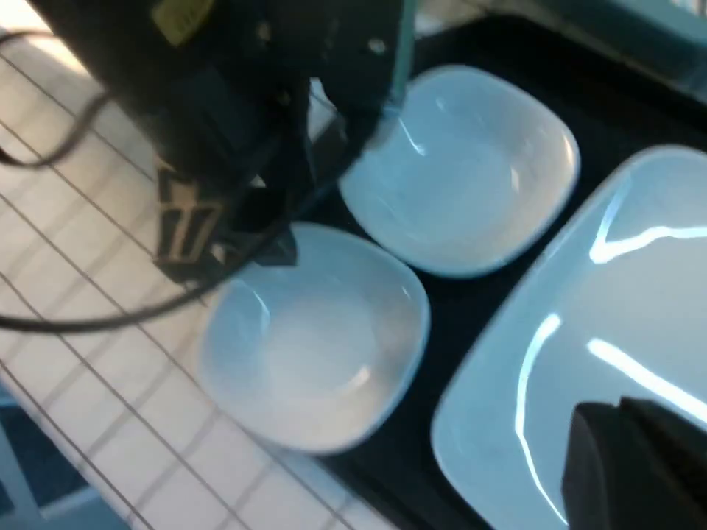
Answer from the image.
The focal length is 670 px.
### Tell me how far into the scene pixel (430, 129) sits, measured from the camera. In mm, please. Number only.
428

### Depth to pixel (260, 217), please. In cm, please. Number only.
31.2

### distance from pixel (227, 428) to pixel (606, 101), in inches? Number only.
12.2

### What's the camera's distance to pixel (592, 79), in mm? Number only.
426

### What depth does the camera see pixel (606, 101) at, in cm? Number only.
41.9

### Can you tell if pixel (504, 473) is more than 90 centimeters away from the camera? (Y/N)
N

